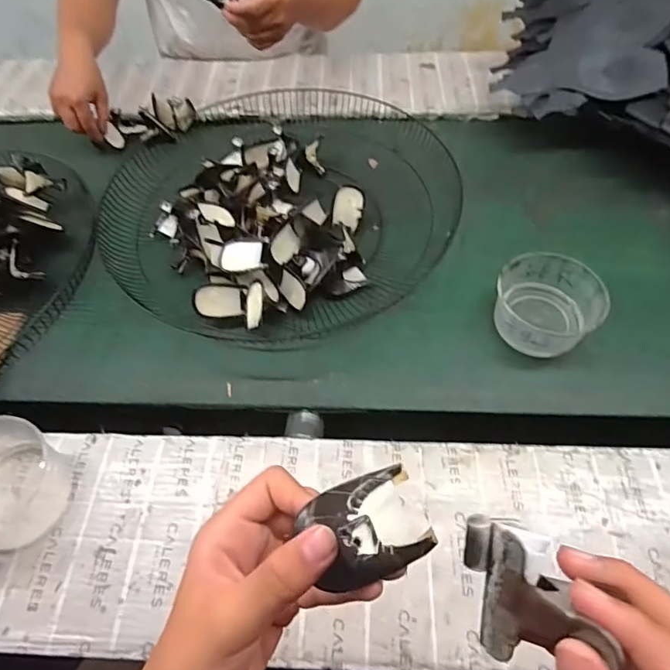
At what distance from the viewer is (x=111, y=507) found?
46.1 cm

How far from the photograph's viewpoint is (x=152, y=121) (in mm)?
815

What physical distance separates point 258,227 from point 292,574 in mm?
503

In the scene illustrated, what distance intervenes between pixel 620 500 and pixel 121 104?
3.168 feet

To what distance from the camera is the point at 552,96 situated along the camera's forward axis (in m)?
0.699

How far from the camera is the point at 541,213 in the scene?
2.267 feet

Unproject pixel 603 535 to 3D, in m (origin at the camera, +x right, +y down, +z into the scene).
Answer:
(0.251, 0.187, 0.434)

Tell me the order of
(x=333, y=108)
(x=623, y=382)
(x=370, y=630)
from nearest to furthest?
(x=370, y=630) → (x=623, y=382) → (x=333, y=108)

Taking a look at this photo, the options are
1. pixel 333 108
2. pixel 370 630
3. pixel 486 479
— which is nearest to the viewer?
pixel 370 630

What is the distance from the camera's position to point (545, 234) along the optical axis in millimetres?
665

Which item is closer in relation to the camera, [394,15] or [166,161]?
[166,161]

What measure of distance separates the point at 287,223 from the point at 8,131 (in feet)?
2.026

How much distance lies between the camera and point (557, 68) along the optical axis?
0.705m

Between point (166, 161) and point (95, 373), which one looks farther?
point (166, 161)

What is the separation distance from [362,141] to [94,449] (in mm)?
617

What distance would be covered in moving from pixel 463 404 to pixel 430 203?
0.302 m

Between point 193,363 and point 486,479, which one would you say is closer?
point 486,479

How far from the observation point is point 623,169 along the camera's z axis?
28.92 inches

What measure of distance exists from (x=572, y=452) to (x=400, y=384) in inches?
7.59

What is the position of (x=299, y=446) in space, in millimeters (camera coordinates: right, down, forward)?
(-38, 117, 490)

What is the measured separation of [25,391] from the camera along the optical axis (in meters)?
0.547

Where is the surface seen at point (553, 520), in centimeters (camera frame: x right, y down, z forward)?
(20.7, 17.6, 44.2)

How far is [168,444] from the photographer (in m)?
0.501
